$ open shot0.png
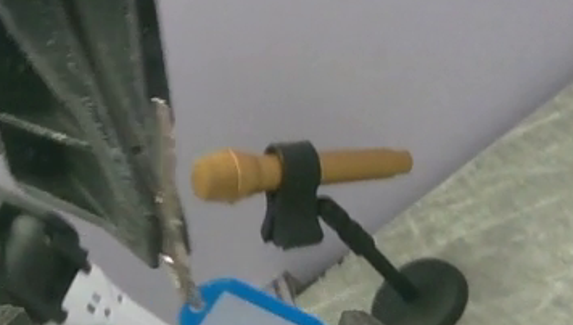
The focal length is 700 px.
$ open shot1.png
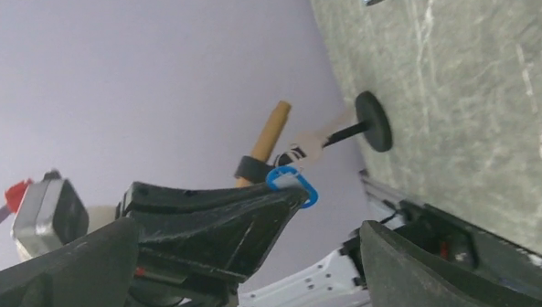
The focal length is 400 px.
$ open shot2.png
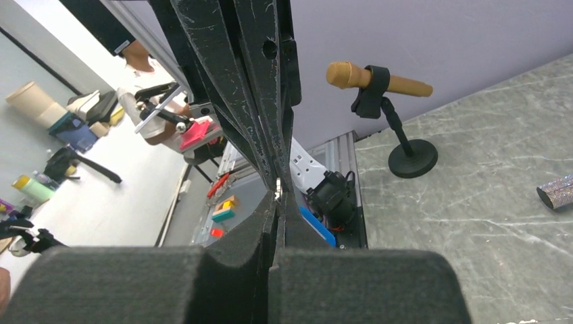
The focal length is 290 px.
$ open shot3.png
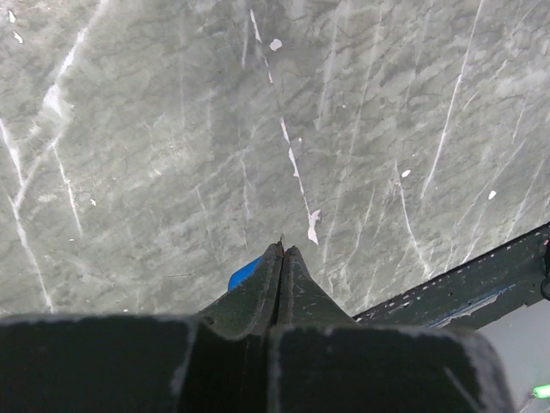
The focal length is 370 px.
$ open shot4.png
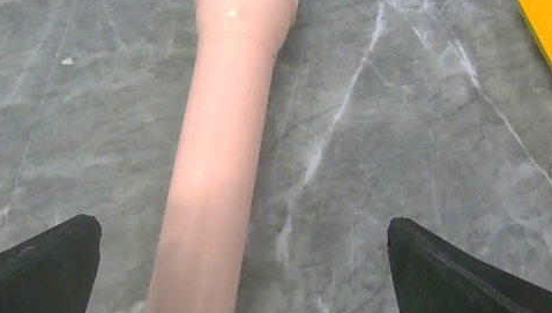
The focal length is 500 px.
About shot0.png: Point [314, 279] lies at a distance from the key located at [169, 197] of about 78.6 cm.
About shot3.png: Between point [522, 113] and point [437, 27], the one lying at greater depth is point [522, 113].
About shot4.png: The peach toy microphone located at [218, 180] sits 19.1 cm from the camera.
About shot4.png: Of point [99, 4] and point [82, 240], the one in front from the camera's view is point [82, 240].
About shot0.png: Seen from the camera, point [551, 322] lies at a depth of 66.2 cm.
